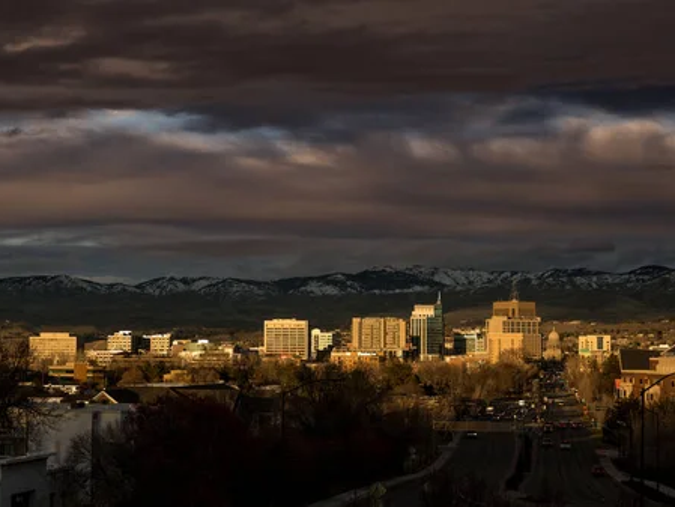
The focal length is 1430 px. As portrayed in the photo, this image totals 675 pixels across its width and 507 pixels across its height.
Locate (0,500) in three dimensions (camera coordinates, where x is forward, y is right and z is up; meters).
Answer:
(71.14, -16.74, -12.25)

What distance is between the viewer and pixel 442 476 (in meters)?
75.8

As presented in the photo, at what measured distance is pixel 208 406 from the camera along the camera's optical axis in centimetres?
7929

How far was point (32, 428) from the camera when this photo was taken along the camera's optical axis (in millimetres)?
74459

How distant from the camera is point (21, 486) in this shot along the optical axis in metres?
73.8

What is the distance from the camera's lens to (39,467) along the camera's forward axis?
75.8 m

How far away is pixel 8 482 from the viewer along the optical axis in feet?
237

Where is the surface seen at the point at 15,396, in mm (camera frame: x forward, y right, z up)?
(66461, -14935, -6630)

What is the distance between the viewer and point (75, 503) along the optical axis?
7865cm

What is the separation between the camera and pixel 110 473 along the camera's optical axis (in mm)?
78843

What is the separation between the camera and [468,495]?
72705mm
